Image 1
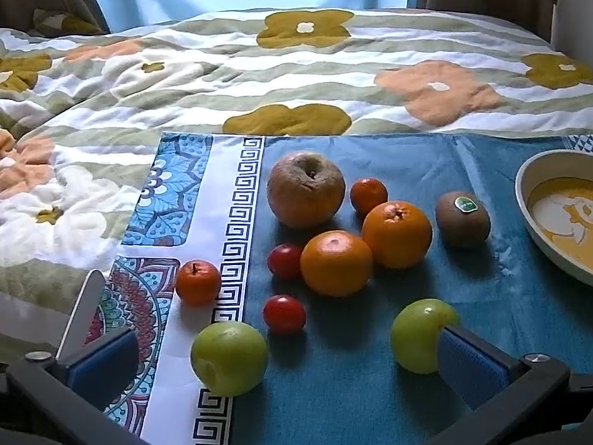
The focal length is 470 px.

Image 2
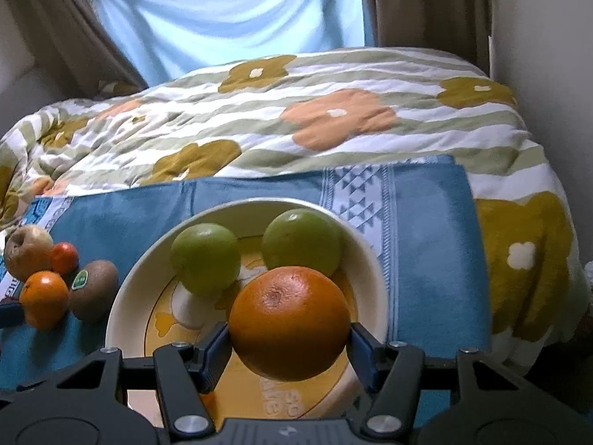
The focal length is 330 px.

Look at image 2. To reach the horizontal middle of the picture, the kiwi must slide right.
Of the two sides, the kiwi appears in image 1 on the right.
